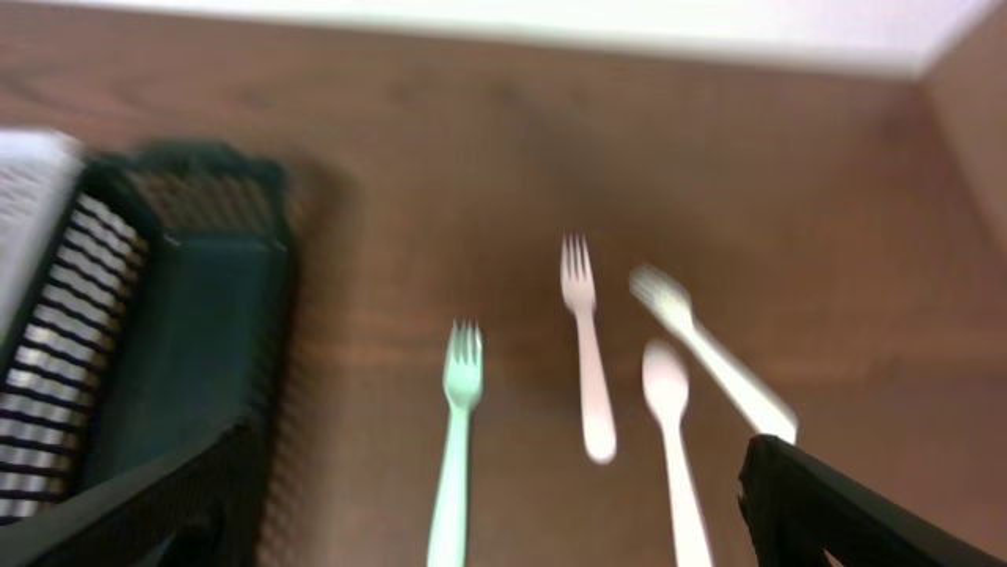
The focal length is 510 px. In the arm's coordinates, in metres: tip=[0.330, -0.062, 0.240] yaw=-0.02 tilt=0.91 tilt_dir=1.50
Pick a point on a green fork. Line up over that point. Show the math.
Green fork: at (463, 364)
Spot straight below the gripper: (474, 521)
Offset right in the image ~ -0.011 m
Offset up in the image ~ 0.100 m
Image right, in the arm's axes = (cos(yaw), sin(yaw)) = (cos(-0.02), sin(-0.02)) = (1.000, -0.020)
Image up, in the arm's axes = (-sin(yaw), cos(yaw)) = (0.020, 1.000)
Move = offset right * image right + offset up * image up = -0.011 * (1.000, -0.020) + 0.100 * (0.020, 1.000) = (-0.009, 0.100) m
New position = tip + move = (0.330, -0.062) + (-0.009, 0.100) = (0.321, 0.038) m
Length of the move = sqrt((-0.009)**2 + 0.100**2) = 0.100 m
Lined up already (within 0.02 m)? 0.100 >= 0.02, so no
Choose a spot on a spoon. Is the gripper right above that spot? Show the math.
Spoon: at (666, 383)
Spot straight below the gripper: (474, 521)
Offset right in the image ~ 0.134 m
Offset up in the image ~ 0.091 m
Image right, in the arm's axes = (cos(yaw), sin(yaw)) = (cos(-0.02), sin(-0.02)) = (1.000, -0.020)
Image up, in the arm's axes = (-sin(yaw), cos(yaw)) = (0.020, 1.000)
Move = offset right * image right + offset up * image up = 0.134 * (1.000, -0.020) + 0.091 * (0.020, 1.000) = (0.136, 0.088) m
New position = tip + move = (0.330, -0.062) + (0.136, 0.088) = (0.466, 0.026) m
Length of the move = sqrt(0.136**2 + 0.088**2) = 0.162 m
Lined up (within 0.02 m)? 0.162 >= 0.02, so no
